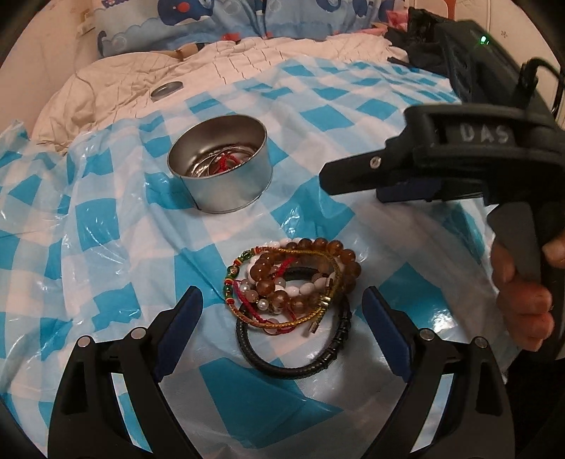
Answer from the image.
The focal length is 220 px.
Can you tell me which is farther away, the spot at pixel x=438, y=326 or the spot at pixel x=385, y=116?
Answer:
The spot at pixel x=385, y=116.
Straight-line distance, the spot at pixel x=281, y=223 to the spot at pixel x=331, y=231?
Answer:
Roughly 4.2 centimeters.
What distance is the spot at pixel x=298, y=304 from the camera at?
Answer:
Roughly 12.7 centimeters.
Need the farther of the spot at pixel x=215, y=273 and the spot at pixel x=281, y=223 from the camera.
Answer:
The spot at pixel x=281, y=223.
Tell me the distance between the camera and the spot at pixel x=101, y=223.
Answer:
Roughly 17.5 centimeters.
Estimate the real-world distance between the spot at pixel x=385, y=116 and the spot at pixel x=215, y=273.
Answer:
Roughly 30.3 centimeters.
